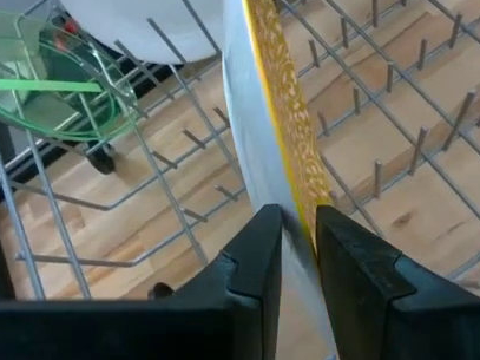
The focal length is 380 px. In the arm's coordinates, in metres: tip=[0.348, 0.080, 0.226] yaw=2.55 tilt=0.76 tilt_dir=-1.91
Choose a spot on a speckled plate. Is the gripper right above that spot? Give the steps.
Speckled plate: pixel (273, 125)
Where the gripper would land: (299, 220)
Gap right in the image ≈ -0.004 m
Gap up in the image ≈ 0.022 m
Image right, in the arm's axes = (cos(yaw), sin(yaw)) = (cos(2.55), sin(2.55)) = (-0.830, 0.558)
Image up, in the arm's axes = (-sin(yaw), cos(yaw)) = (-0.558, -0.830)
Move = gap right × image right + gap up × image up = -0.004 × (-0.830, 0.558) + 0.022 × (-0.558, -0.830) = (-0.009, -0.020) m
Goal = tip + move = (0.348, 0.080) + (-0.009, -0.020) = (0.339, 0.060) m
Length of the move = √((-0.009)² + (-0.020)²) = 0.022 m
Lined up (within 0.02 m)? 0.022 ≥ 0.02, so no
